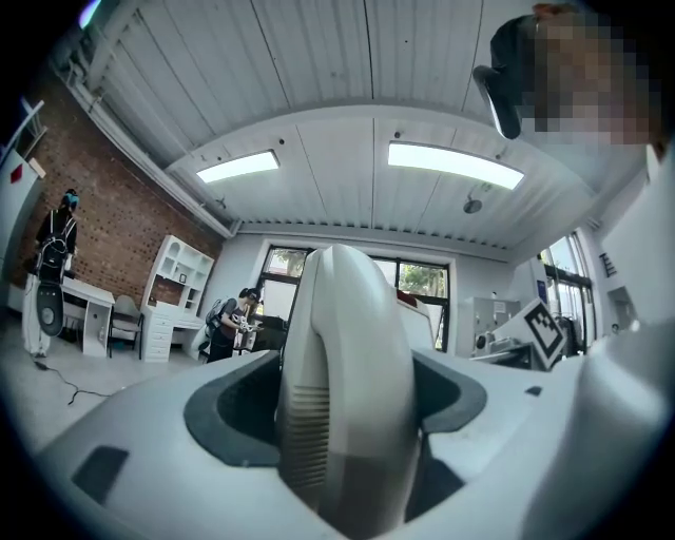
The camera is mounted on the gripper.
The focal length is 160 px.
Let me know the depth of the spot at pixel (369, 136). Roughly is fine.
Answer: That's 122 cm.
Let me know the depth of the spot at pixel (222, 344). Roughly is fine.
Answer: That's 152 cm.
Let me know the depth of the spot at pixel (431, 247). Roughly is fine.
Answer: That's 241 cm.
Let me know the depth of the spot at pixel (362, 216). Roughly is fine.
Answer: That's 241 cm.
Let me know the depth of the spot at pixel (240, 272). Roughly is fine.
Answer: That's 287 cm.
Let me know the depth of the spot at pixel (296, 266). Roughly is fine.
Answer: That's 312 cm.
